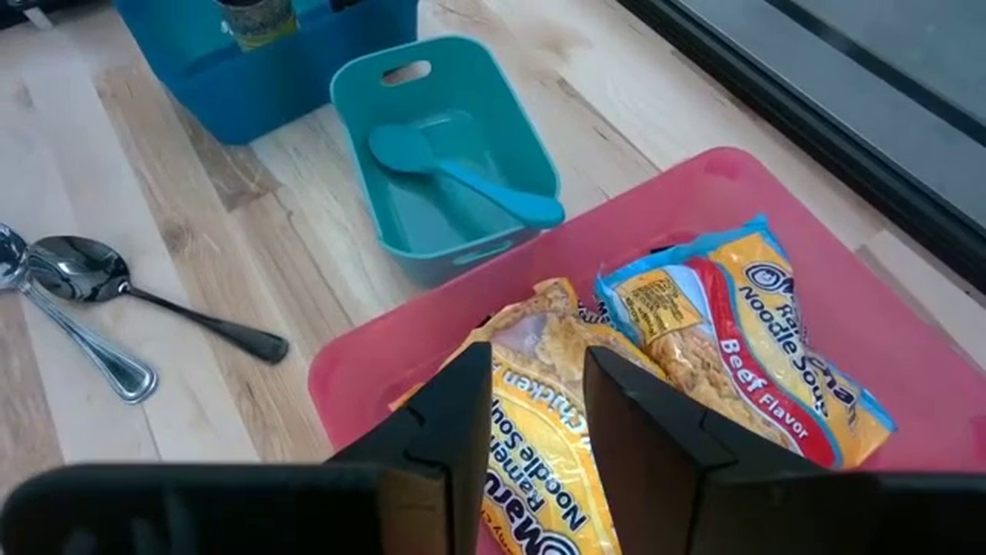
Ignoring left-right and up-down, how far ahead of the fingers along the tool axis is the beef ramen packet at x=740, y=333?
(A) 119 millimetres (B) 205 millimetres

A

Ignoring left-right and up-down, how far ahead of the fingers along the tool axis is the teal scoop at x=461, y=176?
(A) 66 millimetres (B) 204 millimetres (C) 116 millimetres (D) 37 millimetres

B

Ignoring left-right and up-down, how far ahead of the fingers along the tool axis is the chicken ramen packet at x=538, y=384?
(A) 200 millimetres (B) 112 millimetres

B

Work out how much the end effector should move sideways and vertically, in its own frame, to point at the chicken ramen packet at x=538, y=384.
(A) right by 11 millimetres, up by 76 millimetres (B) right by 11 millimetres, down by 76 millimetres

B

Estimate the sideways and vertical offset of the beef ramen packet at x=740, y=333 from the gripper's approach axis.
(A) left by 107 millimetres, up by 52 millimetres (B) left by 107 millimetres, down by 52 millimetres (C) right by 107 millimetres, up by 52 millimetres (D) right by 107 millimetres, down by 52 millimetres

D

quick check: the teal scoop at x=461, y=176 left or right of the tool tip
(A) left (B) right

A

